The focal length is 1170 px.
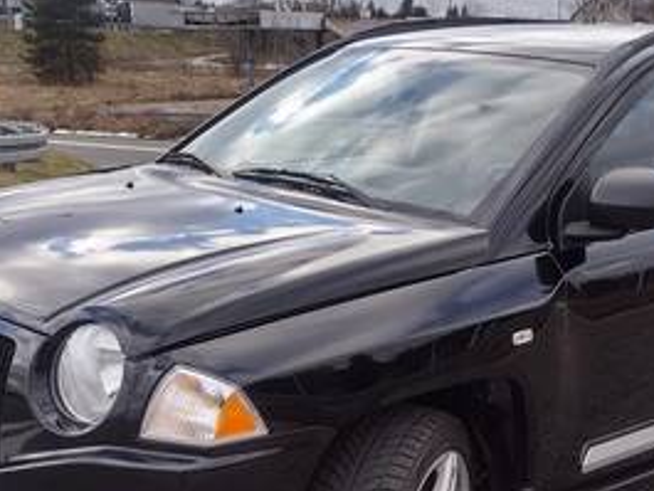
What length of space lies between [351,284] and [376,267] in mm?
106

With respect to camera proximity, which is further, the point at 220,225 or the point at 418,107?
the point at 418,107

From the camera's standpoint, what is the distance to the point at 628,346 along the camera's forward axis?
349cm

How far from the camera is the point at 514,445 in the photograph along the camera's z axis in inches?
126

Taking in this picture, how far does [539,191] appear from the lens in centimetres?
331

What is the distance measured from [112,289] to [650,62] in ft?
6.34

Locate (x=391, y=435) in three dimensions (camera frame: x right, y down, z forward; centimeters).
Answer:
(16, 46, 284)

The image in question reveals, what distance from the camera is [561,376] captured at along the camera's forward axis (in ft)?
10.7

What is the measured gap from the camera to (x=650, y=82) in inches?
146

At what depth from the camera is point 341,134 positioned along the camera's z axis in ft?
13.0

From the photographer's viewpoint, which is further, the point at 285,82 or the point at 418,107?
the point at 285,82

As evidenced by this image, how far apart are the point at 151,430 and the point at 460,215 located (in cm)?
118

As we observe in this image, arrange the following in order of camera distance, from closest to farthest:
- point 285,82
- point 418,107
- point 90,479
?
point 90,479
point 418,107
point 285,82

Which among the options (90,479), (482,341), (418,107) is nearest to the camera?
(90,479)

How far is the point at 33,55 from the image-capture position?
207 feet

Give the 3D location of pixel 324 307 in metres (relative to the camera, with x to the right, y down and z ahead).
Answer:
(-0.01, 0.15, 2.77)

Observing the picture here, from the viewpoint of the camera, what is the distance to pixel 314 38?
65585 millimetres

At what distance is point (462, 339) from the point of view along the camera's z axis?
296 cm

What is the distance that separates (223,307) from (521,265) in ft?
3.10

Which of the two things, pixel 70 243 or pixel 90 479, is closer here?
pixel 90 479

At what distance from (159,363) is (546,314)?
1161 mm

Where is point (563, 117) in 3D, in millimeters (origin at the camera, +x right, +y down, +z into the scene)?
(699, -378, 3460)

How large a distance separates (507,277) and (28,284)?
1231mm
